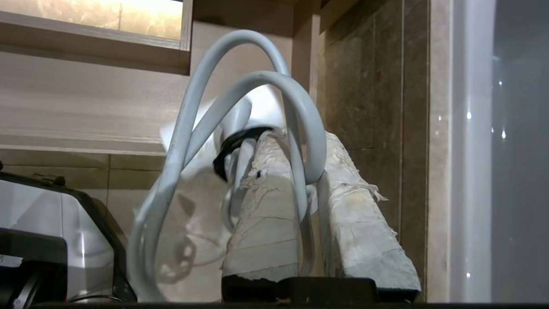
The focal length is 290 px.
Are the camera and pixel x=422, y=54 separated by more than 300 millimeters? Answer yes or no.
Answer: Yes
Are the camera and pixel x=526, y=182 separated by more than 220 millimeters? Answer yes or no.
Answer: Yes
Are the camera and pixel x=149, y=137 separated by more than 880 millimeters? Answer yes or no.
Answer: No
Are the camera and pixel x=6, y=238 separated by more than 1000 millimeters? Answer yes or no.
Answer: No
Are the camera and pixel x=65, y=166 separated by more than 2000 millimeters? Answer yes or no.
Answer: No
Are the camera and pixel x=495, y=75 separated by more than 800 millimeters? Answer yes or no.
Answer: No
